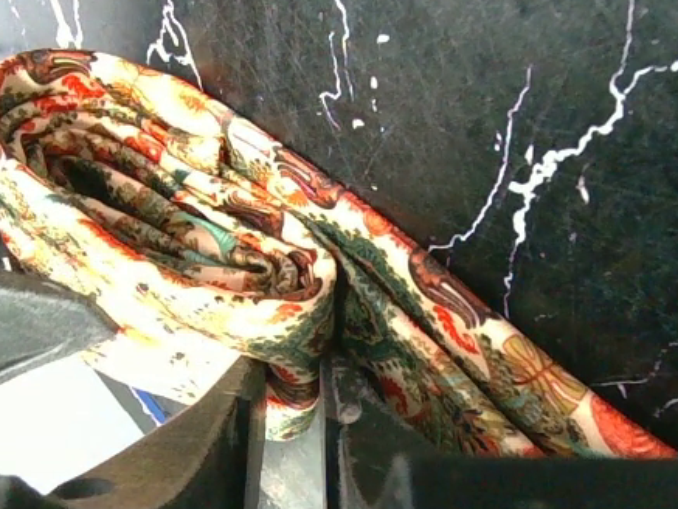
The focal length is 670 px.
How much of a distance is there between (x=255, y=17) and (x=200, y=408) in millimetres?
69

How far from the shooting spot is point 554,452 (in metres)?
0.101

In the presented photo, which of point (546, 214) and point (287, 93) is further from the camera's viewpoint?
point (287, 93)

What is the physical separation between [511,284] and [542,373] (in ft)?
0.046

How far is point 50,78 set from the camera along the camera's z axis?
0.481 feet

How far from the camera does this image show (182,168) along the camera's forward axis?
0.482 feet

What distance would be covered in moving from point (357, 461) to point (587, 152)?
0.047m

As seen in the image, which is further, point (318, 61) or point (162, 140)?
point (162, 140)

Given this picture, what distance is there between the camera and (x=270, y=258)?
5.31 inches

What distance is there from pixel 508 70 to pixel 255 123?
0.064 m

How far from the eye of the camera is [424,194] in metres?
0.109

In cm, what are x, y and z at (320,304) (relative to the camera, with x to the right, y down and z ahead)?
(-0.4, 0.9, 12.5)

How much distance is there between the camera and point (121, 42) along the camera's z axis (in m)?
0.167

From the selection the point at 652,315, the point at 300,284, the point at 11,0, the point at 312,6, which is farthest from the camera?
the point at 11,0

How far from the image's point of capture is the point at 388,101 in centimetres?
10.5

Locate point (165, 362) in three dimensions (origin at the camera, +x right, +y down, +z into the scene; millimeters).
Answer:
(-38, 24, 146)

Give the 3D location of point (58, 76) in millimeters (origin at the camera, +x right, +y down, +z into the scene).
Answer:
(-62, -39, 147)

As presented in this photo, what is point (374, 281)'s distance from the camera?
0.124 m

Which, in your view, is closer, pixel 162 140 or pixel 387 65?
pixel 387 65

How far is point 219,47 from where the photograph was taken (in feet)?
0.441

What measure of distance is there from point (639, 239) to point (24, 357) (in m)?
0.133

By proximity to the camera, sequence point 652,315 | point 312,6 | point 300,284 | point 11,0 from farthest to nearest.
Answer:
1. point 11,0
2. point 300,284
3. point 312,6
4. point 652,315
